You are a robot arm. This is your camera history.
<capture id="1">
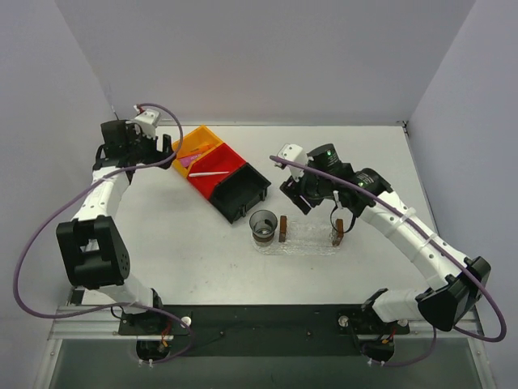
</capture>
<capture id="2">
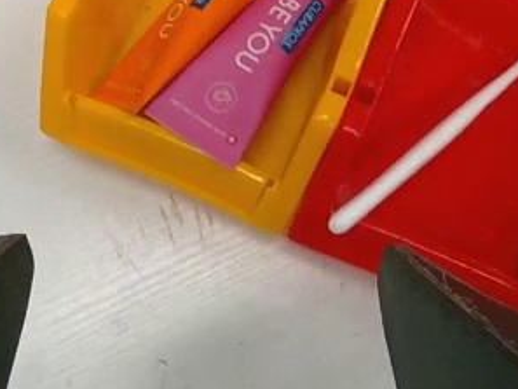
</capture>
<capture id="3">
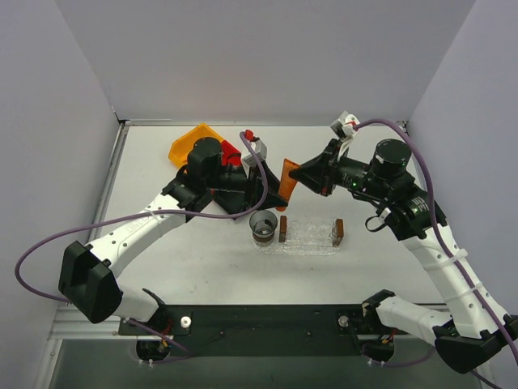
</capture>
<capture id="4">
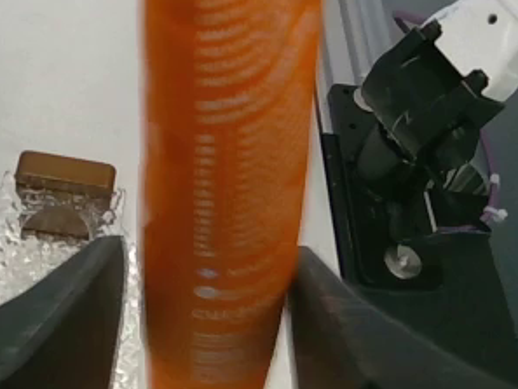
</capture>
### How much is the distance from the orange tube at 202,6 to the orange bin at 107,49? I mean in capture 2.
50 millimetres

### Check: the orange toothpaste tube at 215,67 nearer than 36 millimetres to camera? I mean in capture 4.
No

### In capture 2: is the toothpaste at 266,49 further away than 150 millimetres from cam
Yes

